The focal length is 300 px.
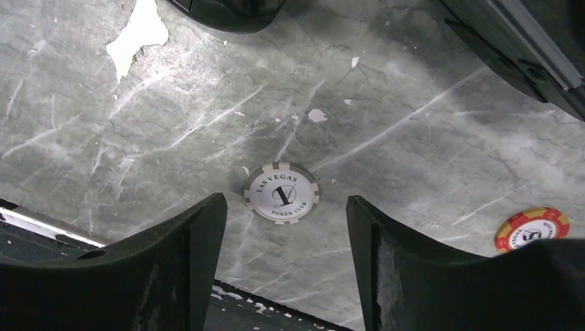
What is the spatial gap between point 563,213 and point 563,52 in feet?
0.466

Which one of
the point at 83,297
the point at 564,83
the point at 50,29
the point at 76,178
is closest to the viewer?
the point at 83,297

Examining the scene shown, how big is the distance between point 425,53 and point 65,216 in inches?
8.24

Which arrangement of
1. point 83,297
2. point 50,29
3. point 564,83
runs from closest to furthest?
point 83,297, point 564,83, point 50,29

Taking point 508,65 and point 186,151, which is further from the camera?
point 186,151

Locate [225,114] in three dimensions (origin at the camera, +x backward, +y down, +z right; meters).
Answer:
(-0.139, -0.023, -0.033)

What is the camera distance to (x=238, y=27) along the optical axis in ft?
0.340

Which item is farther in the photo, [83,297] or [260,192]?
[260,192]

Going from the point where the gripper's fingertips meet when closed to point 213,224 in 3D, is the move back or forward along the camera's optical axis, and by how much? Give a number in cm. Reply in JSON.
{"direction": "back", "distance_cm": 2.0}

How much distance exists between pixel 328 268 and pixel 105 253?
0.144m

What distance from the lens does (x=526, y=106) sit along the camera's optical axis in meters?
0.136

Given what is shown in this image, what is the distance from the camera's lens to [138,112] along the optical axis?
13.8 cm

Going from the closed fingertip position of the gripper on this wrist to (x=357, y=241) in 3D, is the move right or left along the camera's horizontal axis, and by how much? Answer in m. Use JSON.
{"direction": "right", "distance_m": 0.031}

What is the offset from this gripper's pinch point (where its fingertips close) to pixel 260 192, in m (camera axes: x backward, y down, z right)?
(-0.012, -0.004, -0.014)

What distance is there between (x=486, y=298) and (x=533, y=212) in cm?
15.9

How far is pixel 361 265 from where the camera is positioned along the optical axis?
0.118m

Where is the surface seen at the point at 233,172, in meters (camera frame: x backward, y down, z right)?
(-0.155, 0.004, -0.033)

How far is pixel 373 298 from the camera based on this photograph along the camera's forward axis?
3.91 inches

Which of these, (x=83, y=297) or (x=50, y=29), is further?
(x=50, y=29)

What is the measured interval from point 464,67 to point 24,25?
182 millimetres

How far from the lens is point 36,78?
5.12 inches

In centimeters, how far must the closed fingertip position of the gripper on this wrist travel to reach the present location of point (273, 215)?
2.4

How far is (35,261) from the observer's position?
0.190 metres

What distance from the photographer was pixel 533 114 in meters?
0.138

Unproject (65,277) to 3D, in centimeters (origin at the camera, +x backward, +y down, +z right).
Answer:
(-4.8, 1.8, -3.8)

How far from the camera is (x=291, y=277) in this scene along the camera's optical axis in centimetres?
19.9

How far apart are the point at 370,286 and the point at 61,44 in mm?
155
